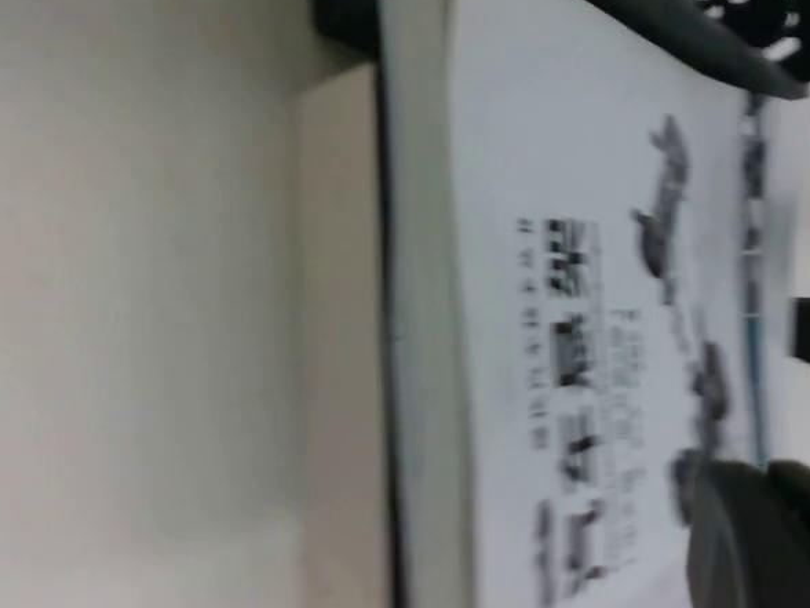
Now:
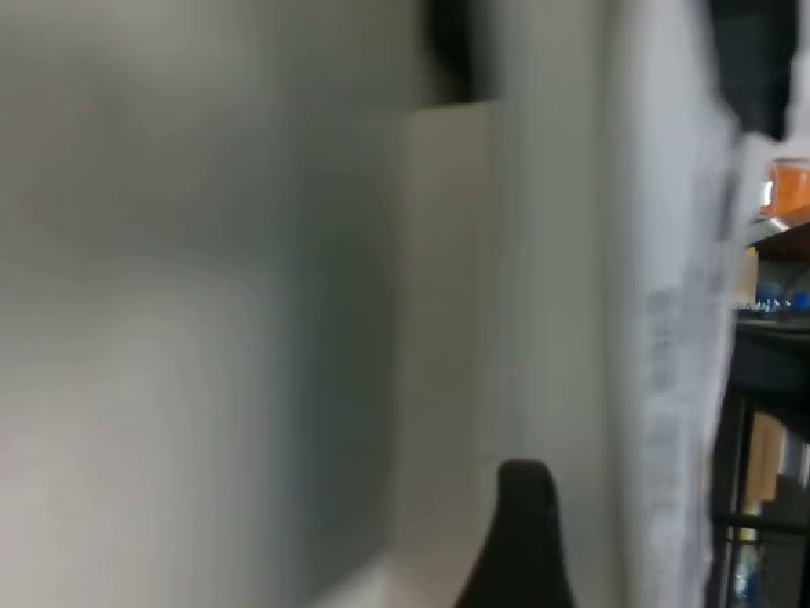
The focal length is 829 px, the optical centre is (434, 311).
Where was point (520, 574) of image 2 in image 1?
on the gripper
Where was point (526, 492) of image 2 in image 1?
on the gripper
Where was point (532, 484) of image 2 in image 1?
on the gripper
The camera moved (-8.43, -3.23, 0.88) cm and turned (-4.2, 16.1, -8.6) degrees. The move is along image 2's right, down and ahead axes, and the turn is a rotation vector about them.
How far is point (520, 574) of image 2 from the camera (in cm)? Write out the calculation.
In image 1: it moves with the camera, so can't triangulate
Depth by eye ≈ 8.0 cm
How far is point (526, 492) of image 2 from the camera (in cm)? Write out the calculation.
In image 1: it moves with the camera, so can't triangulate
Depth by eye ≈ 9.8 cm
